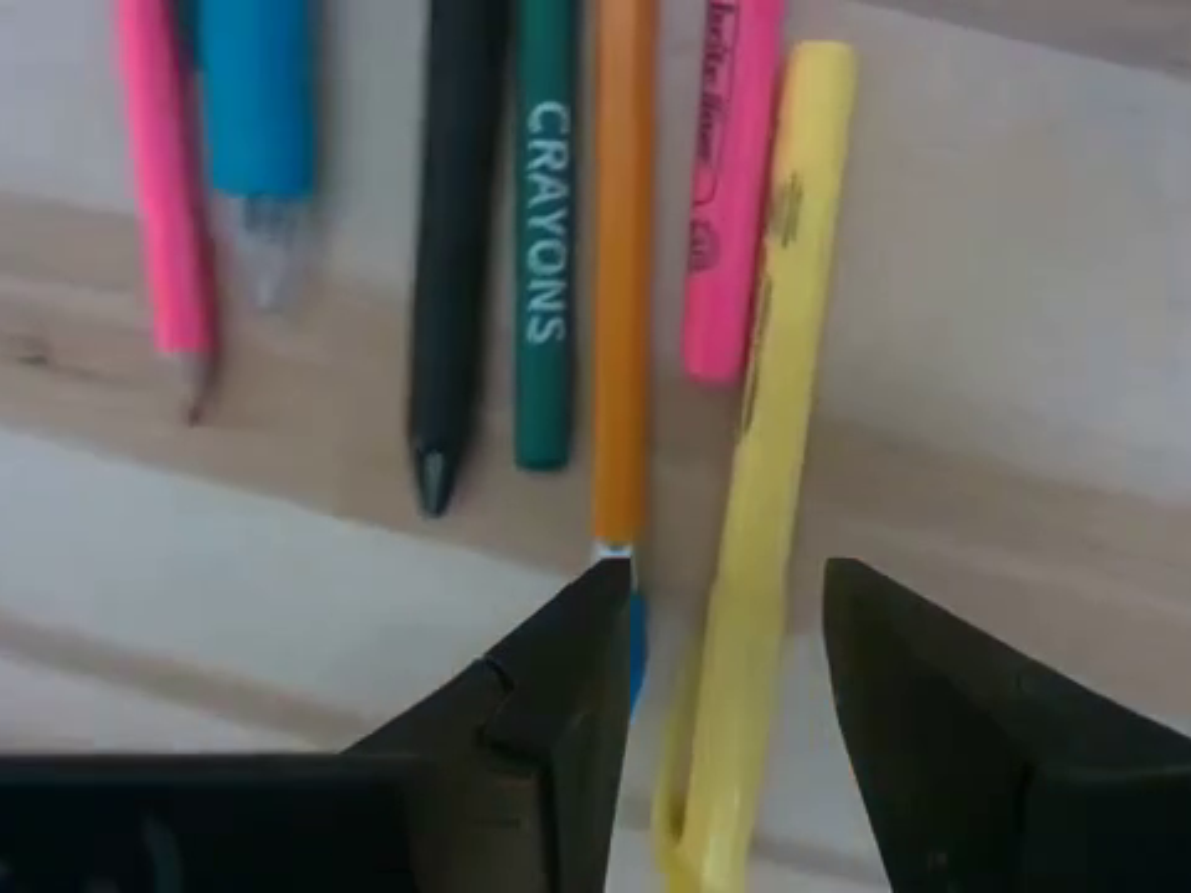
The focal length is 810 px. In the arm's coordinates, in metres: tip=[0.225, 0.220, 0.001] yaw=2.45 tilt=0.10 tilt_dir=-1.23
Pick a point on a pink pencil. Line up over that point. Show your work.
Pink pencil: at (162, 184)
Where the gripper would land: (730, 553)
Error right in the image ~ -0.082 m
Error up in the image ~ 0.052 m
Image right, in the arm's axes = (cos(yaw), sin(yaw)) = (cos(2.45), sin(2.45)) = (-0.770, 0.638)
Image up, in the arm's axes = (-sin(yaw), cos(yaw)) = (-0.638, -0.770)
Move = error right * image right + error up * image up = -0.082 * (-0.770, 0.638) + 0.052 * (-0.638, -0.770) = (0.030, -0.092) m
New position = tip + move = (0.225, 0.220) + (0.030, -0.092) = (0.255, 0.128) m
Distance to move = sqrt(0.030**2 + (-0.092)**2) = 0.097 m
Lined up before moving (within 0.02 m)? 0.097 >= 0.02, so no
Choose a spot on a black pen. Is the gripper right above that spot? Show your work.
Black pen: at (452, 249)
Where the gripper would land: (730, 553)
Error right in the image ~ -0.039 m
Error up in the image ~ 0.043 m
Image right, in the arm's axes = (cos(yaw), sin(yaw)) = (cos(2.45), sin(2.45)) = (-0.770, 0.638)
Image up, in the arm's axes = (-sin(yaw), cos(yaw)) = (-0.638, -0.770)
Move = error right * image right + error up * image up = -0.039 * (-0.770, 0.638) + 0.043 * (-0.638, -0.770) = (0.003, -0.058) m
New position = tip + move = (0.225, 0.220) + (0.003, -0.058) = (0.228, 0.162) m
Distance to move = sqrt(0.003**2 + (-0.058)**2) = 0.058 m
Lined up (within 0.02 m)? 0.058 >= 0.02, so no
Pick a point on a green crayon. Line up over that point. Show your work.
Green crayon: at (544, 236)
Where the gripper would land: (730, 553)
Error right in the image ~ -0.026 m
Error up in the image ~ 0.044 m
Image right, in the arm's axes = (cos(yaw), sin(yaw)) = (cos(2.45), sin(2.45)) = (-0.770, 0.638)
Image up, in the arm's axes = (-sin(yaw), cos(yaw)) = (-0.638, -0.770)
Move = error right * image right + error up * image up = -0.026 * (-0.770, 0.638) + 0.044 * (-0.638, -0.770) = (-0.008, -0.050) m
New position = tip + move = (0.225, 0.220) + (-0.008, -0.050) = (0.217, 0.170) m
Distance to move = sqrt((-0.008)**2 + (-0.050)**2) = 0.051 m
Lined up before moving (within 0.02 m)? 0.051 >= 0.02, so no
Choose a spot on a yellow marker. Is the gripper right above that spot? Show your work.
Yellow marker: at (755, 472)
Where the gripper would land: (730, 553)
Error right in the image ~ 0.003 m
Error up in the image ~ 0.012 m
Image right, in the arm's axes = (cos(yaw), sin(yaw)) = (cos(2.45), sin(2.45)) = (-0.770, 0.638)
Image up, in the arm's axes = (-sin(yaw), cos(yaw)) = (-0.638, -0.770)
Move = error right * image right + error up * image up = 0.003 * (-0.770, 0.638) + 0.012 * (-0.638, -0.770) = (-0.010, -0.007) m
New position = tip + move = (0.225, 0.220) + (-0.010, -0.007) = (0.215, 0.213) m
Distance to move = sqrt((-0.010)**2 + (-0.007)**2) = 0.012 m
Lined up (within 0.02 m)? 0.012 < 0.02, so yes
